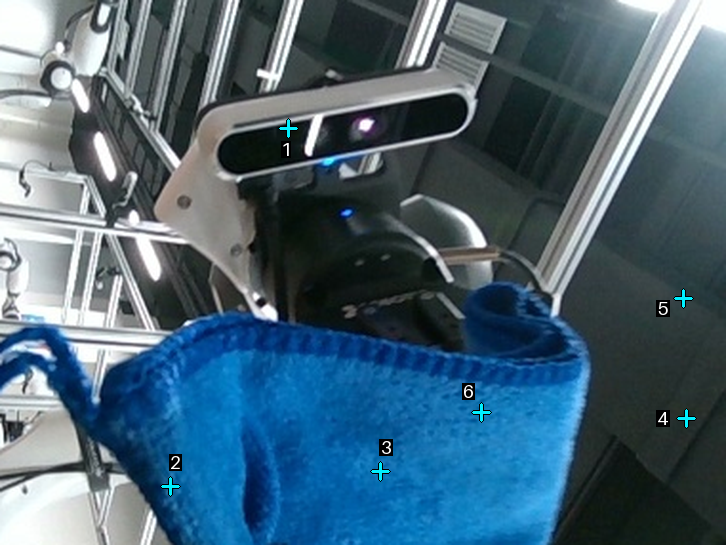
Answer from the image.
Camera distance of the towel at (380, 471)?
14.6 centimeters
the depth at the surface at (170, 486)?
11.6 centimeters
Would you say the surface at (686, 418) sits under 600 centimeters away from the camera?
yes
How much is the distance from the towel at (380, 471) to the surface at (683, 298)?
273.5 centimeters
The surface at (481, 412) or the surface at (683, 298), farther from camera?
the surface at (683, 298)
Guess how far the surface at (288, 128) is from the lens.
28.2 centimeters
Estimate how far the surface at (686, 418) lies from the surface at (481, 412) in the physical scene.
269.8 centimeters
